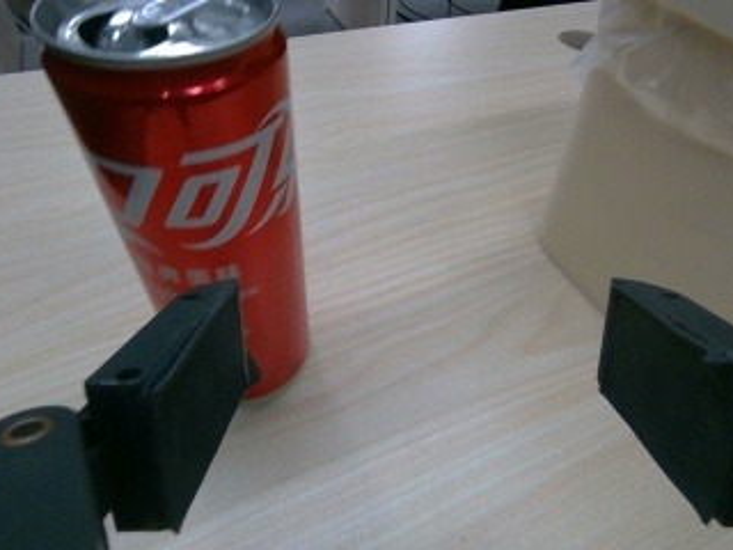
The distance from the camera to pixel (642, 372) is 8.5 centimeters.
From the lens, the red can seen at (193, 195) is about 12.6 centimeters away.
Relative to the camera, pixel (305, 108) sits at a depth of 36.4 centimeters.
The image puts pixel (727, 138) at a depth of 16.1 centimeters.
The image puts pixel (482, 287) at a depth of 25.7 centimeters.
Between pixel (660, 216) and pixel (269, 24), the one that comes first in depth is pixel (269, 24).
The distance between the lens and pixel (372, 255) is 26.9 centimeters.
